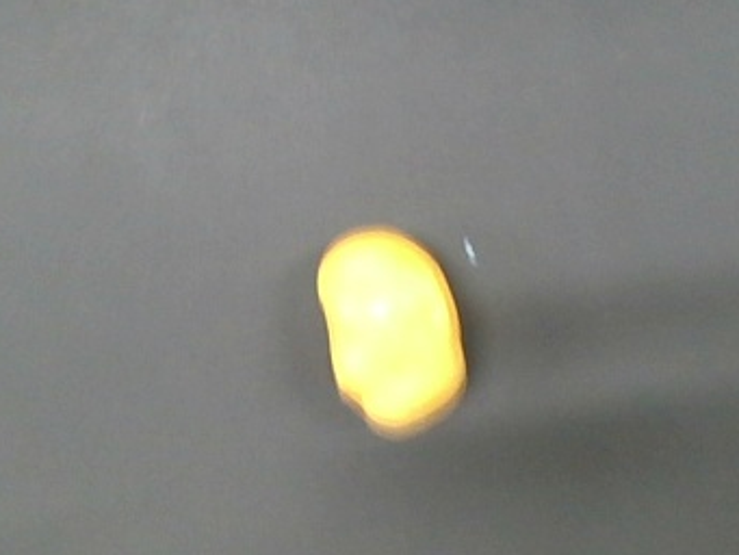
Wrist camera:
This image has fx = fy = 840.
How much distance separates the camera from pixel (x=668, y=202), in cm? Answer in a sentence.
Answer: Relative to the camera, pixel (x=668, y=202) sits at a depth of 40.6 cm.
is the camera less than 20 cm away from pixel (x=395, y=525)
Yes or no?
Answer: No.
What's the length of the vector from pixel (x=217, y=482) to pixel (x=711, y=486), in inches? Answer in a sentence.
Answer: The Euclidean distance from pixel (x=217, y=482) to pixel (x=711, y=486) measures 10.0 in.
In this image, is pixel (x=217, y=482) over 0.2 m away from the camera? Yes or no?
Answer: Yes.
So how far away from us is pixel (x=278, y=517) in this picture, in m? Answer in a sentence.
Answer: The distance between the lens and pixel (x=278, y=517) is 0.431 m.
